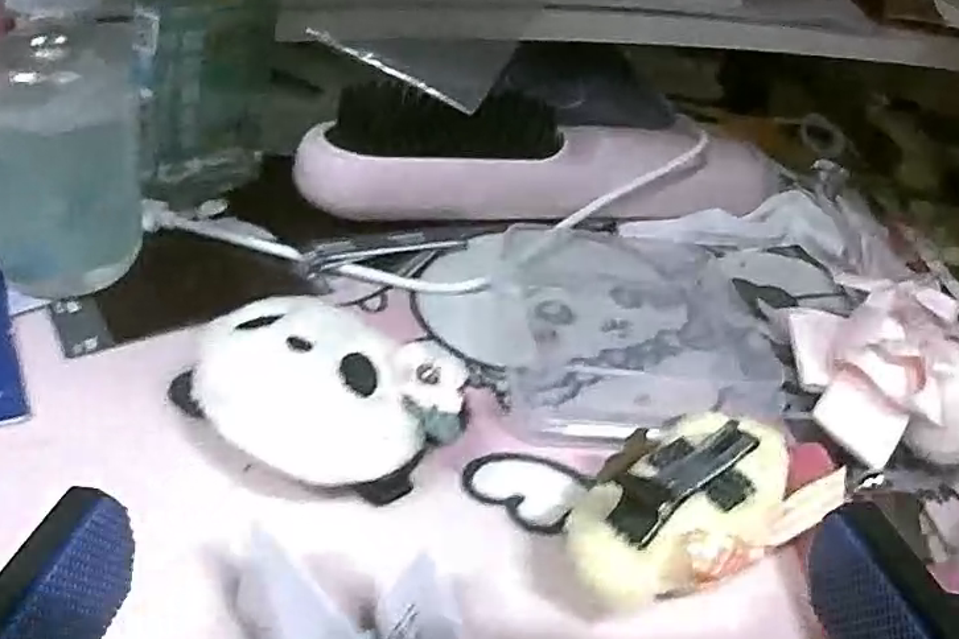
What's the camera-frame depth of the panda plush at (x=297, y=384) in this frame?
16.6 cm.
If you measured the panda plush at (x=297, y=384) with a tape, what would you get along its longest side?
5.7 cm.
